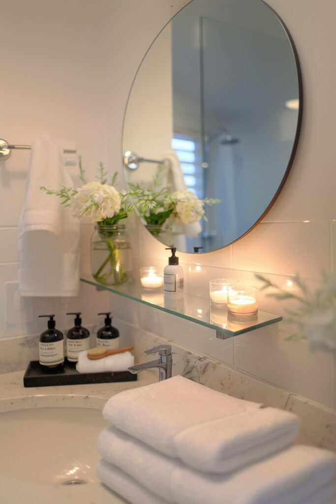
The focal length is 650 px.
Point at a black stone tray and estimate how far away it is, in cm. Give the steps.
Position in the image: (71, 376)
Edge pixels: (24, 376), (137, 377)
Apparent size = sqrt((137 - 24)^2 + (377 - 376)^2) = 113 px
True size: about 26.4 cm
Distance from the camera = focal length * true size / apparent size = 650 * 26.4 / 113 = 151.9 cm
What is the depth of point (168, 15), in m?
1.511
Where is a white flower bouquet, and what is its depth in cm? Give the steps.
Position in the image: (105, 221)
Edge pixels: (80, 156), (119, 283)
Apparent size = sqrt((119 - 80)^2 + (283 - 156)^2) = 133 px
True size: about 32.1 cm
Distance from the camera = focal length * true size / apparent size = 650 * 32.1 / 133 = 156.9 cm
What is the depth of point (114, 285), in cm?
159.8
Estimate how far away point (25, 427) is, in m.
1.479
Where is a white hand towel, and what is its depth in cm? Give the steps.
Position in the image: (47, 229)
Edge pixels: (44, 135), (50, 295)
Apparent size = sqrt((50 - 44)^2 + (295 - 135)^2) = 160 px
True size: about 39.0 cm
Distance from the camera = focal length * true size / apparent size = 650 * 39.0 / 160 = 158.4 cm
